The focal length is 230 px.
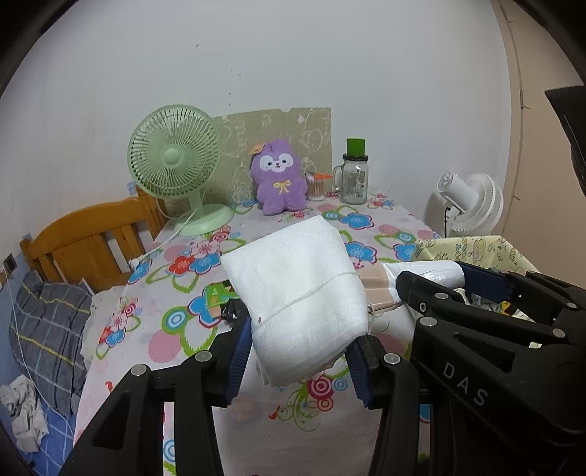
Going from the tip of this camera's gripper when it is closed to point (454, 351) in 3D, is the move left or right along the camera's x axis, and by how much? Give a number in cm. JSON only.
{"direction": "right", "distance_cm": 4.8}

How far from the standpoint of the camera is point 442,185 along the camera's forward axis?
67.0cm

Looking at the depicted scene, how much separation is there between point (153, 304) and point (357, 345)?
1.206 ft

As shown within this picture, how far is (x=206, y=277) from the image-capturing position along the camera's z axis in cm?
38.7

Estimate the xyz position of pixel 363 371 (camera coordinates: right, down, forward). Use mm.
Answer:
(24, 42, 71)

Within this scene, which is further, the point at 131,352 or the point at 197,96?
the point at 197,96

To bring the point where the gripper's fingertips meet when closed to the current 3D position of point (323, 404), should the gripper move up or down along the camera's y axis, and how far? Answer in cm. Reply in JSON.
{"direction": "down", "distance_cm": 12.0}

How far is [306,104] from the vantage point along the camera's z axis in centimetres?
56.5

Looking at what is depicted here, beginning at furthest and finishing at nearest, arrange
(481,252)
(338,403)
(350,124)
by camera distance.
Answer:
(350,124) → (481,252) → (338,403)

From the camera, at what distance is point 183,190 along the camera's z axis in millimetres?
451

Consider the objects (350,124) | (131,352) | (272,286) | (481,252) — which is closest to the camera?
(272,286)

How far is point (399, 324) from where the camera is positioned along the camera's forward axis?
0.897 ft

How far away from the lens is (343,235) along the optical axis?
1.561 ft

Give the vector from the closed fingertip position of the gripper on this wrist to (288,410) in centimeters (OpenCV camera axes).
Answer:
(-0.7, 12.5, 6.4)

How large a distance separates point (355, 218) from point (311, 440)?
1.595ft

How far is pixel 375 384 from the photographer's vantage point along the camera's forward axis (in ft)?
0.214

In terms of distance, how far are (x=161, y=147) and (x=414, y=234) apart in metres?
0.583

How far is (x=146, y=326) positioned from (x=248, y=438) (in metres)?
0.234

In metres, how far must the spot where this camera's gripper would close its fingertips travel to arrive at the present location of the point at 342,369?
0.148

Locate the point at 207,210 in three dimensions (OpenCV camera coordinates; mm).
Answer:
(-255, -132, 607)

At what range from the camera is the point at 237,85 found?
1.628ft

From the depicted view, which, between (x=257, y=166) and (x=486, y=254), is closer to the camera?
(x=486, y=254)

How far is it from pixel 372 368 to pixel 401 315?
10.02 inches

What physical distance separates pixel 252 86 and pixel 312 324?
0.677 meters

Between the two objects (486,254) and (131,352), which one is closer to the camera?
(131,352)

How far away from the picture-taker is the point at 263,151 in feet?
1.904

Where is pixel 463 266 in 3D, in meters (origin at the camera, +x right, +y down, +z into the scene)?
(0.119, 0.007, 0.129)
